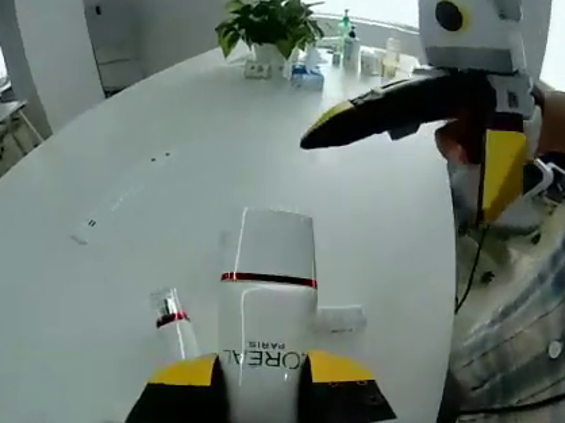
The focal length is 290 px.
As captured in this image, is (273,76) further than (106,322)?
Yes

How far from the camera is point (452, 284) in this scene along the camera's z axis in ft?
1.146

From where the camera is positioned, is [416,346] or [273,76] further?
[273,76]

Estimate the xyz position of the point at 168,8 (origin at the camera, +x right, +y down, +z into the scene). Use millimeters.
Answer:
(-1015, -1947, 2041)

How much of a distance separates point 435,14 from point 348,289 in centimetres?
31.4

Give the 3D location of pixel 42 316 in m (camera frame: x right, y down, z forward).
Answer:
(-0.349, 0.153, 0.286)

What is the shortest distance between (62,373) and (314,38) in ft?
3.712

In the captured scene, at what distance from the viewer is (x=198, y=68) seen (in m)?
1.102

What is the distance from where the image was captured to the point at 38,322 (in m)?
0.279

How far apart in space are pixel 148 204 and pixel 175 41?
2582mm

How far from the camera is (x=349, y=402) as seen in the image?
0.230 ft

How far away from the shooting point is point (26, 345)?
24.8 centimetres

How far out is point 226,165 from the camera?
21.33 inches

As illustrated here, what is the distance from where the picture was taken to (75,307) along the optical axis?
30.7 centimetres

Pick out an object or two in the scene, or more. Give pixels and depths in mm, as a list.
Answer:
- small bottle [170, 325]: 269 mm
- potted plant [268, 18]: 794 mm
- white table [80, 275]: 348 mm

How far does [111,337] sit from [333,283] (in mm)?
294

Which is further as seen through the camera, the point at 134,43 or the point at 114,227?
the point at 134,43

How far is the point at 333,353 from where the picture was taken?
0.289 metres
